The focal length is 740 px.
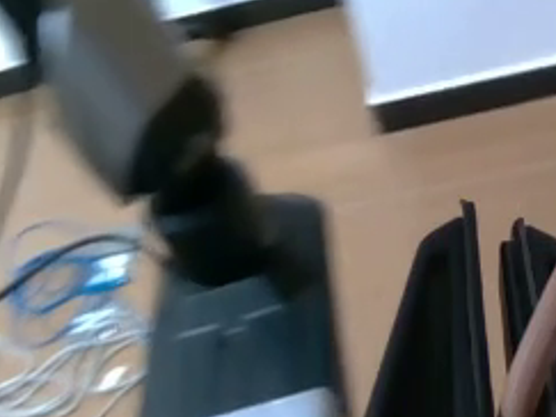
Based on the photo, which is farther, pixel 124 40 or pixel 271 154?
pixel 271 154

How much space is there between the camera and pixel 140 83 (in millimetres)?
433

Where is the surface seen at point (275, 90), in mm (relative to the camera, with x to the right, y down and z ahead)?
(6, -356, 2353)

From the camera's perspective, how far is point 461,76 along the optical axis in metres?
1.913

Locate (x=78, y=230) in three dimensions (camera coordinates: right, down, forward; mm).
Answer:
(-494, 63, 2054)

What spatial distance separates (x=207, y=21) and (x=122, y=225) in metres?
1.036

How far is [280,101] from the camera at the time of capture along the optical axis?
2.294 m

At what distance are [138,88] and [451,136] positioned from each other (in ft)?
4.971

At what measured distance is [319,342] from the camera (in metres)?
0.518

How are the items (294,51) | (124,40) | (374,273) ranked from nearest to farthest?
(124,40) < (374,273) < (294,51)

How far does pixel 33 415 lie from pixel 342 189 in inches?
33.35

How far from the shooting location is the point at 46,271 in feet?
6.470

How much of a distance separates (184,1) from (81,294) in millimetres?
1258

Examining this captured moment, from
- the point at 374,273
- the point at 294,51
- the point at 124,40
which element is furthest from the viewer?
the point at 294,51

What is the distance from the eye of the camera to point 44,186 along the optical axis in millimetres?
2287

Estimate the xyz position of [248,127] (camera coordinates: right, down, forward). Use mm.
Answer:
(-73, -232, 2249)

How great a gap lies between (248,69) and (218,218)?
79.48 inches

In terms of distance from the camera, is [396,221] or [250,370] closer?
[250,370]

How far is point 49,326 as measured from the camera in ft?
5.929

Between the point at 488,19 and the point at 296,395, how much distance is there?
5.006ft

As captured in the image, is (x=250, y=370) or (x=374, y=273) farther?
(x=374, y=273)

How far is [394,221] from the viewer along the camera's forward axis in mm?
1699

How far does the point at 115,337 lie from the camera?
5.536ft
